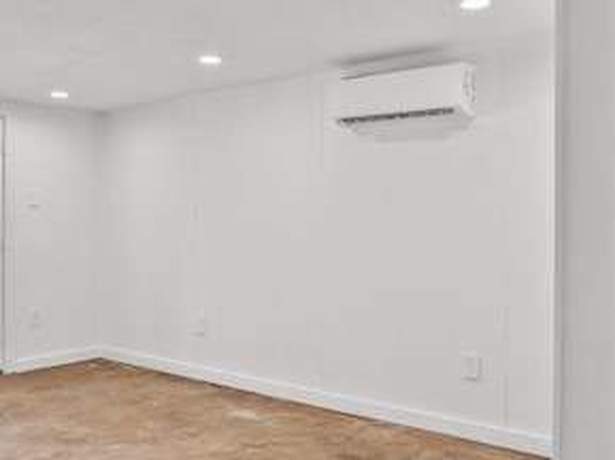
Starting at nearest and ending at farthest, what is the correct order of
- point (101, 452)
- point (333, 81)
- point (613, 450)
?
1. point (613, 450)
2. point (101, 452)
3. point (333, 81)

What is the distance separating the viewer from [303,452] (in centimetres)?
390

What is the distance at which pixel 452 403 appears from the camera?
425 centimetres

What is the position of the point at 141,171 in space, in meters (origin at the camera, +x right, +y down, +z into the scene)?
(-1.46, -0.52, 6.12)

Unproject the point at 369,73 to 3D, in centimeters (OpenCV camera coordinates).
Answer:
(40, -101, 452)

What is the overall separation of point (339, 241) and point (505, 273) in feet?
3.85

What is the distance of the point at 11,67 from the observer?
4.55m

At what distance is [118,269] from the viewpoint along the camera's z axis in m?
6.39

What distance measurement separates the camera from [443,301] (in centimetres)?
428

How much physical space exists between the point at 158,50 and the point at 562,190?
8.22 feet

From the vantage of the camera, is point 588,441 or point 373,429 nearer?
point 588,441

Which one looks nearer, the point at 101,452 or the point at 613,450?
the point at 613,450

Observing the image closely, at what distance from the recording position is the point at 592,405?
2698 mm

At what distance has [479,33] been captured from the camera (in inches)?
151

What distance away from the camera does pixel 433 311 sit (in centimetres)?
433

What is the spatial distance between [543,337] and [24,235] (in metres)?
4.30

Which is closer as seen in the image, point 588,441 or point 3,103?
point 588,441

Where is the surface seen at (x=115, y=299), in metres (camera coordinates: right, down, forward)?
(-1.77, 0.64, 6.42)

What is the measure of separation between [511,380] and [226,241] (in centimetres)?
241

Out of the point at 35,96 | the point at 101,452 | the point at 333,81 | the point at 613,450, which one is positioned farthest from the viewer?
the point at 35,96

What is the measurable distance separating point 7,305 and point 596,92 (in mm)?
4954

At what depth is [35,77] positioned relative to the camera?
490cm

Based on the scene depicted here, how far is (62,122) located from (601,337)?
5028mm
